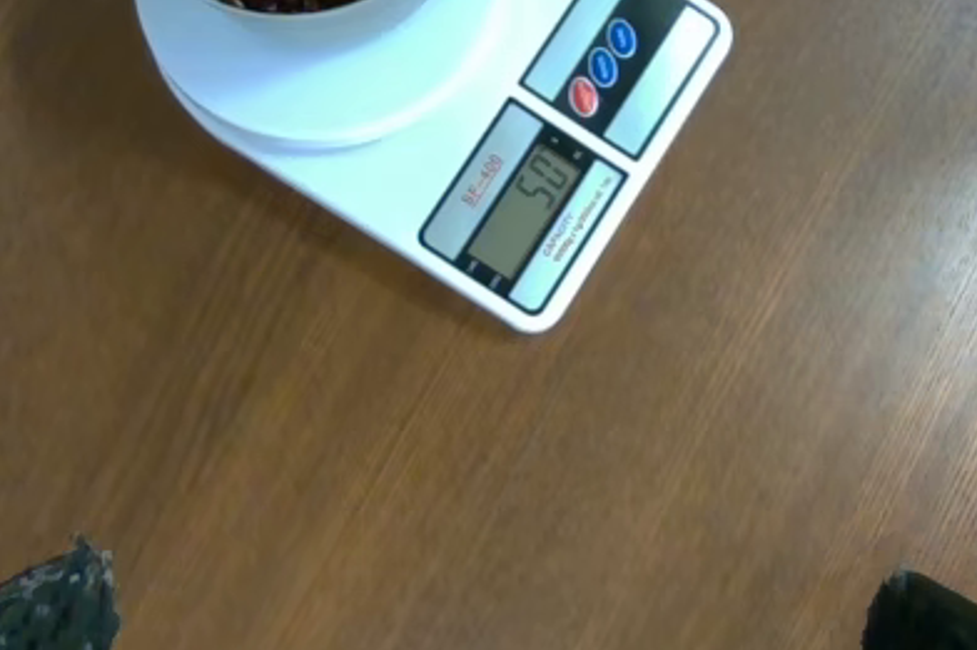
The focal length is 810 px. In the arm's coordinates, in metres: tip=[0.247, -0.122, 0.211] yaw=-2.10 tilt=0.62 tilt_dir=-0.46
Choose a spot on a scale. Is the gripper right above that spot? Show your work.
Scale: pixel (469, 125)
Going straight down, the gripper lands at: (529, 499)
Offset right in the picture ≈ -0.022 m
Offset up in the picture ≈ 0.143 m
Picture right, in the arm's axes = (cos(yaw), sin(yaw)) = (cos(-2.10), sin(-2.10)) = (-0.505, -0.863)
Picture up, in the arm's axes = (-sin(yaw), cos(yaw)) = (0.863, -0.505)
Move = offset right × picture right + offset up × picture up = -0.022 × (-0.505, -0.863) + 0.143 × (0.863, -0.505) = (0.135, -0.053) m
New position = tip + move = (0.247, -0.122) + (0.135, -0.053) = (0.382, -0.175) m
Distance to move = √(0.135² + (-0.053)²) = 0.145 m
Lined up (within 0.02 m)? 0.145 ≥ 0.02, so no
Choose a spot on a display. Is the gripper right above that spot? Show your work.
Display: pixel (547, 175)
Going straight down, the gripper lands at: (529, 499)
Offset right in the picture ≈ 0.007 m
Offset up in the picture ≈ 0.125 m
Picture right, in the arm's axes = (cos(yaw), sin(yaw)) = (cos(-2.10), sin(-2.10)) = (-0.505, -0.863)
Picture up, in the arm's axes = (-sin(yaw), cos(yaw)) = (0.863, -0.505)
Move = offset right × picture right + offset up × picture up = 0.007 × (-0.505, -0.863) + 0.125 × (0.863, -0.505) = (0.104, -0.069) m
New position = tip + move = (0.247, -0.122) + (0.104, -0.069) = (0.351, -0.191) m
Distance to move = √(0.104² + (-0.069)²) = 0.125 m
Lined up (within 0.02 m)? 0.125 ≥ 0.02, so no
